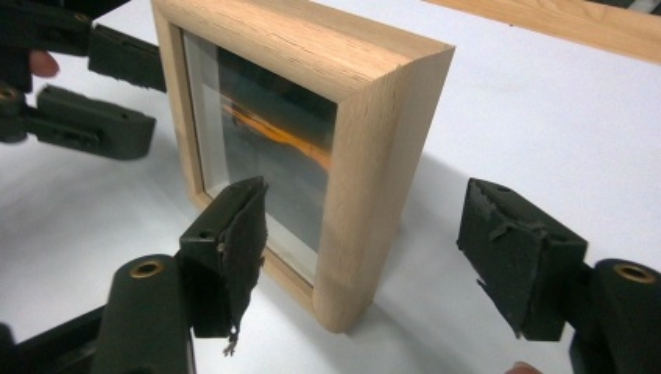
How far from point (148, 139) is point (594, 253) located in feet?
0.715

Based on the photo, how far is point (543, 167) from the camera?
0.193m

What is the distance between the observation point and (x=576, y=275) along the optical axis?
0.216ft

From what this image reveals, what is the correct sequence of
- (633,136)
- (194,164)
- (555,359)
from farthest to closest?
1. (633,136)
2. (194,164)
3. (555,359)

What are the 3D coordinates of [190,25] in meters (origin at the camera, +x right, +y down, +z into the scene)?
(-0.041, -0.048, 0.100)

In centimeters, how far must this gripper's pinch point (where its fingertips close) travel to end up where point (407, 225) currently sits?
8.2

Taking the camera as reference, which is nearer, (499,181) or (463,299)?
(463,299)

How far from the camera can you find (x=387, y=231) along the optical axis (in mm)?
119

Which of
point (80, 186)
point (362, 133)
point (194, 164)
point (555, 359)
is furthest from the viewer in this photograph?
point (80, 186)

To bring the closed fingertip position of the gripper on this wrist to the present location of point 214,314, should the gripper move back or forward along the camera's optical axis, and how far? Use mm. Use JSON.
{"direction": "back", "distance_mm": 44}

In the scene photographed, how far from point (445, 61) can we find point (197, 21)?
7.1cm

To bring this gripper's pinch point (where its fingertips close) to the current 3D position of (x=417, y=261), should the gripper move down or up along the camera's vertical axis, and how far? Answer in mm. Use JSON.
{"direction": "down", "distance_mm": 32}

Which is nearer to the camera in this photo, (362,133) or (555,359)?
(362,133)

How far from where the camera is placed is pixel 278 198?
0.140 m

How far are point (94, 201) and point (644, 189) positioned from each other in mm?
333

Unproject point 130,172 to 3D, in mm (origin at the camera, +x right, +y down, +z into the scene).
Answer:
(-145, -10, 244)

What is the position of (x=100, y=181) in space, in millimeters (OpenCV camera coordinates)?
(-166, -4, 243)

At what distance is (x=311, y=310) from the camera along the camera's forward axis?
5.89 inches

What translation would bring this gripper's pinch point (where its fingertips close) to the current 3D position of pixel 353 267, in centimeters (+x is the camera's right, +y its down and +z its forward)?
(-0.1, 2.2, 0.9)

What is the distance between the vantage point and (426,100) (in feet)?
0.311

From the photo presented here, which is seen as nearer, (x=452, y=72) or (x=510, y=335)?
(x=510, y=335)

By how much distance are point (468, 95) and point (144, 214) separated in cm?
23.2

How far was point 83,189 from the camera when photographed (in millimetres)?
241

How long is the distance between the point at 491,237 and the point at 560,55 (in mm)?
235

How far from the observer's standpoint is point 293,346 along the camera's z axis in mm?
159

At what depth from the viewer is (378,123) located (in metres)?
0.088

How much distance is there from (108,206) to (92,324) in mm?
200
